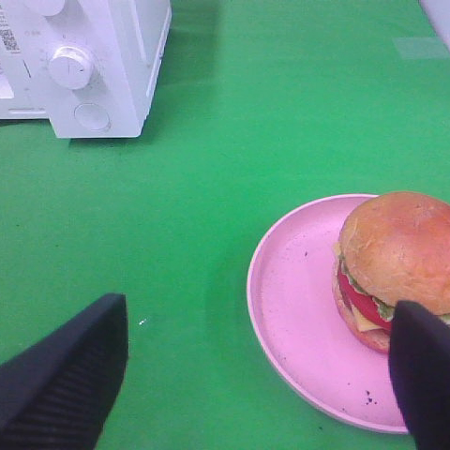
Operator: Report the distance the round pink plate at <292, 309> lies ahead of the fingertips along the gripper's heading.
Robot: 235mm
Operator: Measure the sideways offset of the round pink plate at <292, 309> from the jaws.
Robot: right 28mm
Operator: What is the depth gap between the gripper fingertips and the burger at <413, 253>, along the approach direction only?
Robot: 165mm
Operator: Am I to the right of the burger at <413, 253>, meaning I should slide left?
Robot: no
